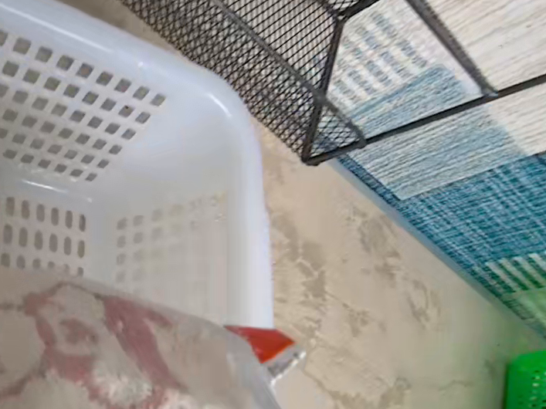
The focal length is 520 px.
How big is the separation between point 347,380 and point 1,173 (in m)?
0.321

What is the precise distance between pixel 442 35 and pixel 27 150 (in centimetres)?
21.3

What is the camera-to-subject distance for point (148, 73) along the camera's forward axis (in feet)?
0.799

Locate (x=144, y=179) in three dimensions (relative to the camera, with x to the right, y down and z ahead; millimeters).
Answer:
(-74, -14, 294)

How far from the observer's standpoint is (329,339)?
1.493 ft

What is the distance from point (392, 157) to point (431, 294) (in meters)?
0.134

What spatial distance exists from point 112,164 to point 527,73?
331 millimetres

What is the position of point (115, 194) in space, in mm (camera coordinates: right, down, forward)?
(-95, -6, 304)

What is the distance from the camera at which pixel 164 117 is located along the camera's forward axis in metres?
0.268

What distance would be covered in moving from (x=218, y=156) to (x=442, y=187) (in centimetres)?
36.0

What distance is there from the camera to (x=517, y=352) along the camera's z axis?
68.4cm

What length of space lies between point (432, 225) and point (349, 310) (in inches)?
7.53

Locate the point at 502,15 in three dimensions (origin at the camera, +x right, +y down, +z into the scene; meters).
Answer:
(0.144, -0.119, 0.436)

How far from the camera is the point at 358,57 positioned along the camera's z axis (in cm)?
47.0

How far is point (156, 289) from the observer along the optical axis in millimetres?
279

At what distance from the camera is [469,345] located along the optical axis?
614 mm

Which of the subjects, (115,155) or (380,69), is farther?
(380,69)

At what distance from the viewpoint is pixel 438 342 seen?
57.3 cm

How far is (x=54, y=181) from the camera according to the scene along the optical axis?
0.951 ft
